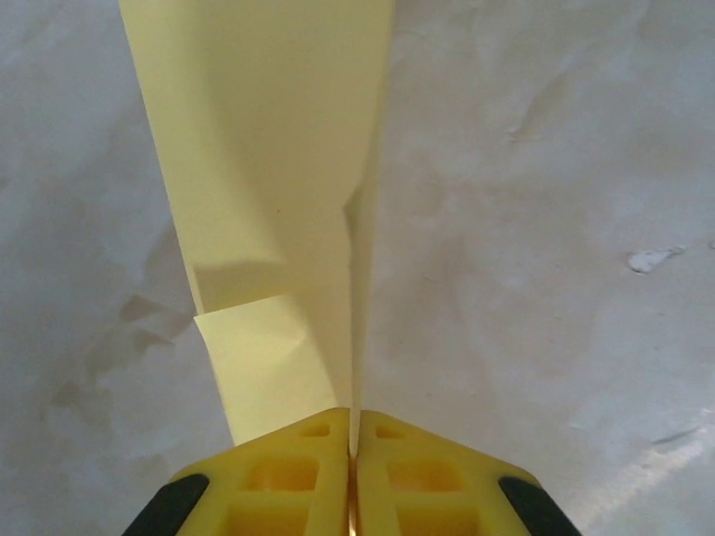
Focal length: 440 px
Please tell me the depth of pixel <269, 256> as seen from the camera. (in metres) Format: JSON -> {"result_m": 0.129}
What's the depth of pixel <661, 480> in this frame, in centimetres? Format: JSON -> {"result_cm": 10.3}
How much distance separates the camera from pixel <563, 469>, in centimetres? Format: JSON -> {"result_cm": 10.8}
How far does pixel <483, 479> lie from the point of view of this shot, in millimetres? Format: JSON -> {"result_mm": 63}
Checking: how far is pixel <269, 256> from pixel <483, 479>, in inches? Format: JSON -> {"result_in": 3.4}
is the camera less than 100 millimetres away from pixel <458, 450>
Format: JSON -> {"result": true}
